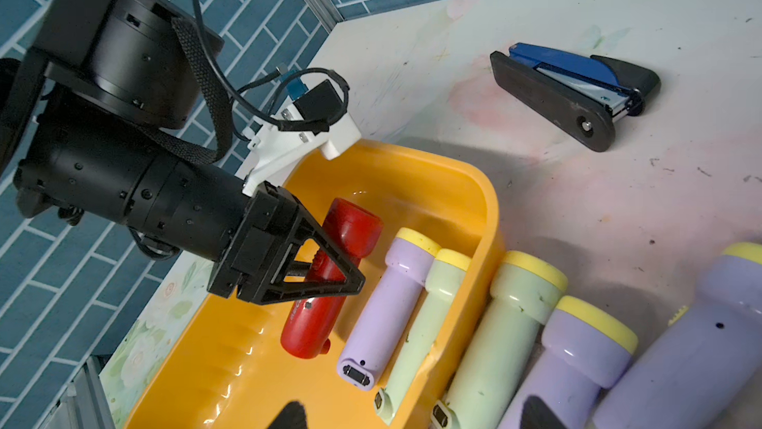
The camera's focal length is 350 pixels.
- Figure out the distance from the fingertips to the red flashlight at (352, 226).
- about 18.6cm
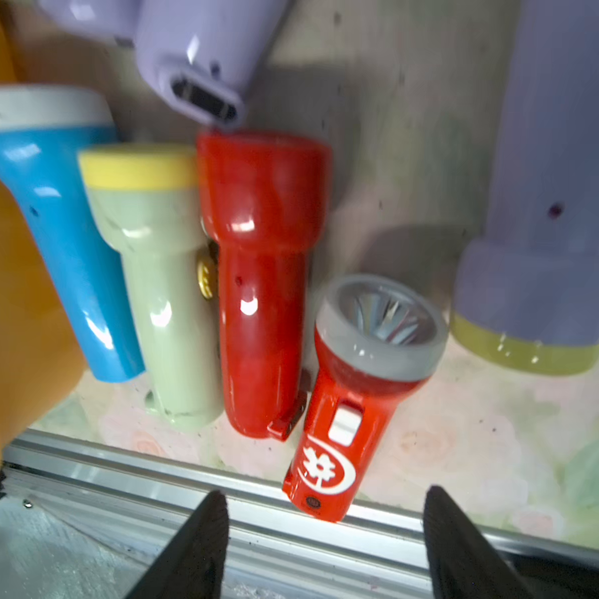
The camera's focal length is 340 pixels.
- Figure out the distance from the fingertips to the red flashlight at (264, 173).
- about 9.1cm
